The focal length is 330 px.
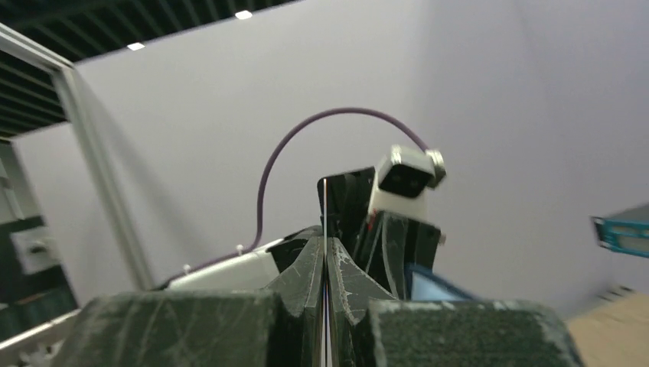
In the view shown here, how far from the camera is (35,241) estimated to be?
3.128ft

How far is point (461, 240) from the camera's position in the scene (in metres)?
0.79

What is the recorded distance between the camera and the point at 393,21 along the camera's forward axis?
0.78 m

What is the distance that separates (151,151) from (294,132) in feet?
1.06

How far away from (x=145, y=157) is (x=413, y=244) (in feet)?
2.25

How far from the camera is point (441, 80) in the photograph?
78.9 centimetres

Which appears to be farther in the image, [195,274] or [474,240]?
[474,240]

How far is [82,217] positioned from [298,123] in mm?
654

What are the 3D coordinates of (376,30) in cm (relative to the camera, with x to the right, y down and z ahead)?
(10.8, -37.1, 78.1)

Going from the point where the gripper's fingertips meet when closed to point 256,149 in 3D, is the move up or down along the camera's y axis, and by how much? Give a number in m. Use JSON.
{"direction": "up", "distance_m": 0.115}

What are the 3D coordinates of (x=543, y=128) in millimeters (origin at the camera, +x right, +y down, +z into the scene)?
(519, -147, 802)

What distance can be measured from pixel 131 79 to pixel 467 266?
888 millimetres

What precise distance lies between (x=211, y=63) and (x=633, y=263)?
1074mm

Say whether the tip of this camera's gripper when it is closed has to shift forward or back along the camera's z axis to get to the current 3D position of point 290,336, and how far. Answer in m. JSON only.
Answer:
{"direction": "back", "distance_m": 0.103}

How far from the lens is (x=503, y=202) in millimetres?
796

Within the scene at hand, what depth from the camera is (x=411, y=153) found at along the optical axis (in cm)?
29.4

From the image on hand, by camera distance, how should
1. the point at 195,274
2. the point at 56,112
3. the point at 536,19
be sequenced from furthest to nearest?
the point at 56,112 > the point at 536,19 > the point at 195,274

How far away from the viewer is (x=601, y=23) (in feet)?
2.10

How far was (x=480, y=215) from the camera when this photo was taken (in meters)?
0.79

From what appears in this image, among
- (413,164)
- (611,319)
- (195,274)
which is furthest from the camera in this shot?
(611,319)

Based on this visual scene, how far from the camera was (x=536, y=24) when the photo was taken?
0.79m

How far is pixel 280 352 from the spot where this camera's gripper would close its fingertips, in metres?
0.11

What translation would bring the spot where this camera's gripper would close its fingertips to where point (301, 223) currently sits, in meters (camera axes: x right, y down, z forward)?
(-0.066, 0.056, 0.626)

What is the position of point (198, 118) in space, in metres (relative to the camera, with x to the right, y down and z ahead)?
(-0.300, -0.159, 0.752)

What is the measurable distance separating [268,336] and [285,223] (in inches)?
29.51

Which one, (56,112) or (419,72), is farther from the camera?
(56,112)

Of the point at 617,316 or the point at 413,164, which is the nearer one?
the point at 413,164
